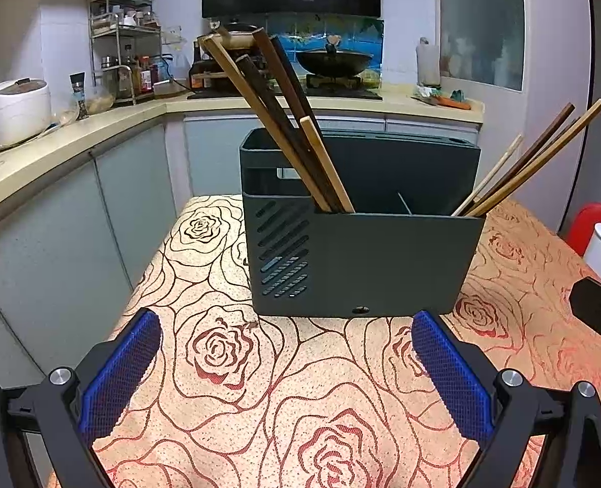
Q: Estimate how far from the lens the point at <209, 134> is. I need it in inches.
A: 41.8in.
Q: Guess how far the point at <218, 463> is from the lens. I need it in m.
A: 0.172m.
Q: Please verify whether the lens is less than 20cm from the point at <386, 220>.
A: Nope.
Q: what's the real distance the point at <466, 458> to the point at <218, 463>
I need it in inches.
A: 7.0in.
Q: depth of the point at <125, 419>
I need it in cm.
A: 19.0cm.
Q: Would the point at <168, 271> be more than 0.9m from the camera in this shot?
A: Nope.
